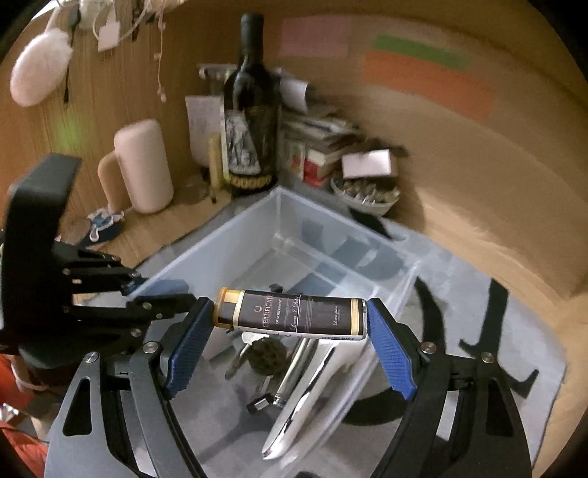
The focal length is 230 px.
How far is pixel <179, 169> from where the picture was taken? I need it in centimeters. about 40.3cm
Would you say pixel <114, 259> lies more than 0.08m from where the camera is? yes
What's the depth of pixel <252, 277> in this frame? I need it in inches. about 9.7in
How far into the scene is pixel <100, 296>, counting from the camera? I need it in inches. about 8.4in
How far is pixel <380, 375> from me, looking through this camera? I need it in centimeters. about 17.3cm
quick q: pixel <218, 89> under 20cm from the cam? no
